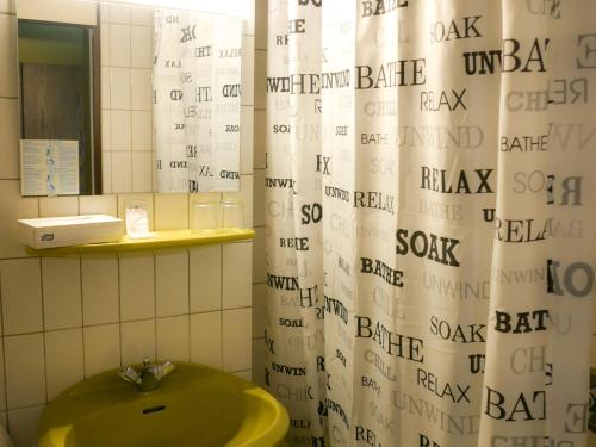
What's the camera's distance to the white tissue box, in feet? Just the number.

5.9

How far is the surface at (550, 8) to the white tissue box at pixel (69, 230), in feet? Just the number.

3.4

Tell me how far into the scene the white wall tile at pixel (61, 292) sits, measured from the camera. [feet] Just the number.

6.3

